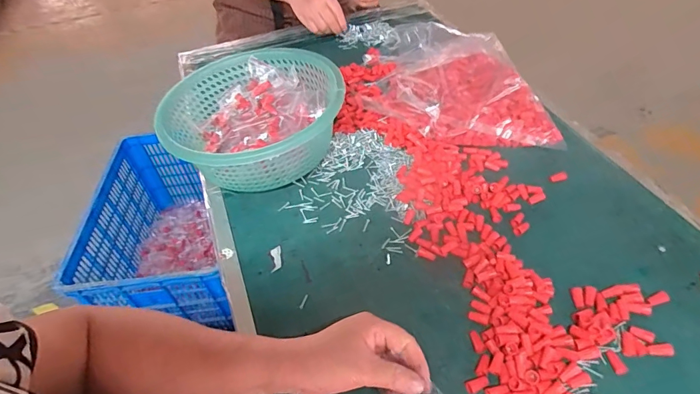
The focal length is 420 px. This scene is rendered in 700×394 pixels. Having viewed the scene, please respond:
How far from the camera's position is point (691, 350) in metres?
0.442

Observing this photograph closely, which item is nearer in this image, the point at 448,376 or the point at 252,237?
the point at 448,376

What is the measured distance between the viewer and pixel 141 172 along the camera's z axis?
5.256 feet

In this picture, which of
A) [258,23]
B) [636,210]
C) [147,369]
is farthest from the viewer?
[258,23]

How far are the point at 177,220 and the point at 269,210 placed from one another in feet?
3.822

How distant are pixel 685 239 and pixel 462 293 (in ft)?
1.007

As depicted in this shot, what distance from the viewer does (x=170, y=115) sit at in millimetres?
658

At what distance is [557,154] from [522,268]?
0.804 ft

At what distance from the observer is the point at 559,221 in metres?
0.566

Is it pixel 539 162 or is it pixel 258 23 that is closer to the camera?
pixel 539 162

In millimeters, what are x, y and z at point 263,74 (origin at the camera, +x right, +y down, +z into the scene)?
(-151, -213, 735)

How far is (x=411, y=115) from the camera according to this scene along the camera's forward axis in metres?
0.696

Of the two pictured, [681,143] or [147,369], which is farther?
[681,143]

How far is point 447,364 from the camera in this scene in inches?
17.54

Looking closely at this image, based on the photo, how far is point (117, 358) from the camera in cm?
35.4

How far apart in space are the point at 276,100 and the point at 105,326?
437 mm

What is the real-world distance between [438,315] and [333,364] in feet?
0.589

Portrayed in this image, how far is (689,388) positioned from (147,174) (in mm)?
1666

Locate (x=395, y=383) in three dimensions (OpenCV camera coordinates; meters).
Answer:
(0.037, 0.152, 0.344)

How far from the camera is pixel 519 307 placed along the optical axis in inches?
18.53

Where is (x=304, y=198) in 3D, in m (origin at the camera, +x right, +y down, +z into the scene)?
(-0.068, 0.001, 0.630)

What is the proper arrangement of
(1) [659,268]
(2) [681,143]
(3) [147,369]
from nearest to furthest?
(3) [147,369], (1) [659,268], (2) [681,143]

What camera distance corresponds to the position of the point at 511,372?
426 mm
